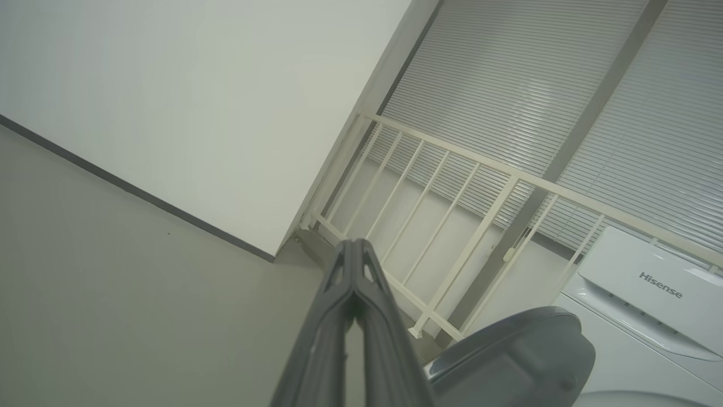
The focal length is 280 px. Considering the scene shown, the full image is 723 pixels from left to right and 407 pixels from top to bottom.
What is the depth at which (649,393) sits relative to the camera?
34.0cm
